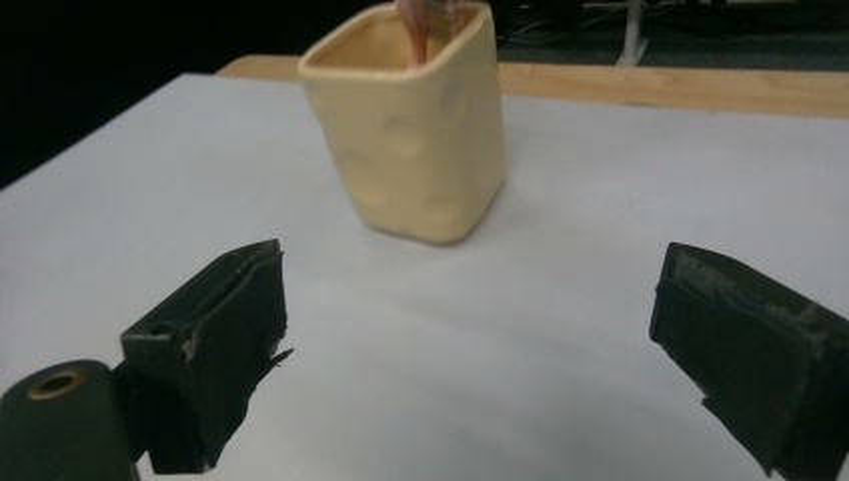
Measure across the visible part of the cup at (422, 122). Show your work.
Physical size ≈ 9.7 cm
Opposite edges: (323, 130), (501, 117)
Size in the image = √((501 − 323)² + (130 − 117)²) = 178 px
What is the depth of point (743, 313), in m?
0.069
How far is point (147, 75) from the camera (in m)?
1.164
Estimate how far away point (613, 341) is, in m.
0.198
